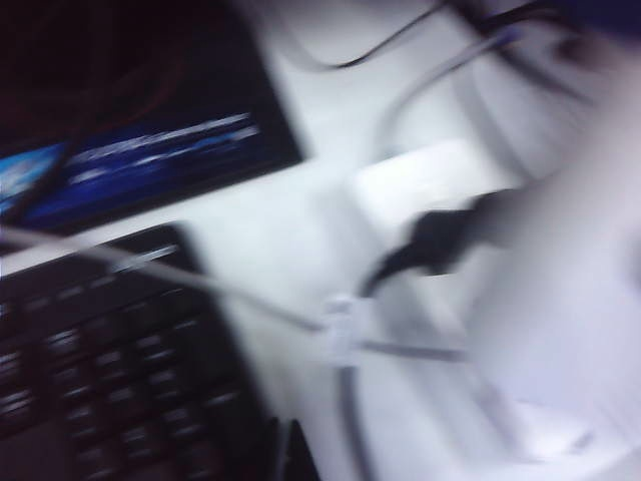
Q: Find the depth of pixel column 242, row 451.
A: About 8.4 inches from the camera.
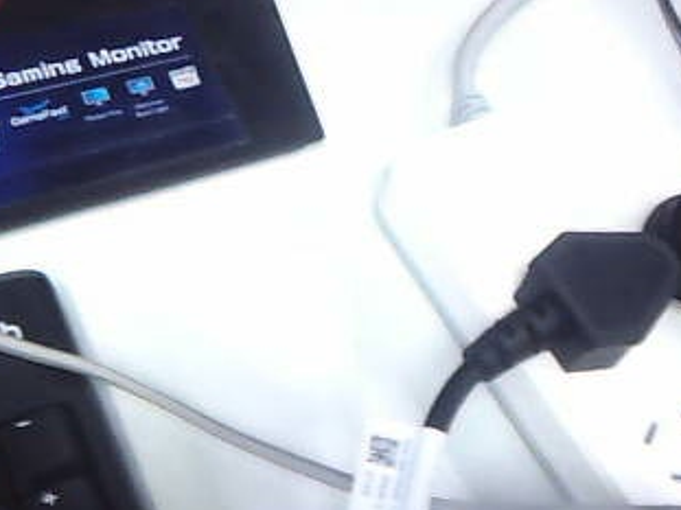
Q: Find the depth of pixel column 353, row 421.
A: About 10.9 inches from the camera.
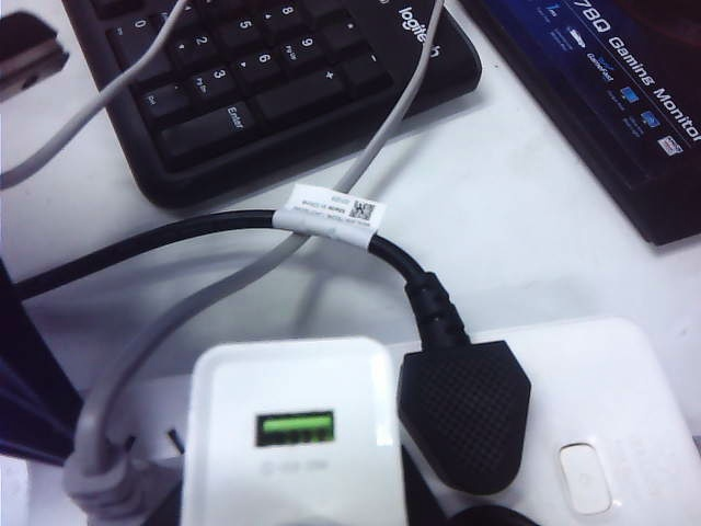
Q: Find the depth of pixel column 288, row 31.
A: About 8.2 inches from the camera.
